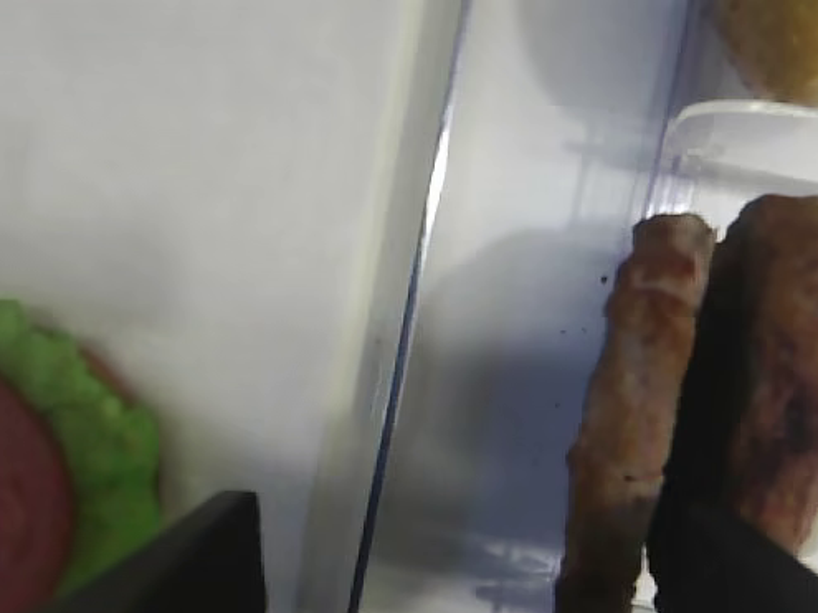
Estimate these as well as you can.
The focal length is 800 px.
**Question:** Measure the sideways offset of the patty at (7, 475) from the jaws. Report lengths in inches.
**Answer:** left by 4.5

**Question:** Going 6.7 in along the direction the fingers point: short of the patty at (7, 475) still? True or false?
**Answer:** false

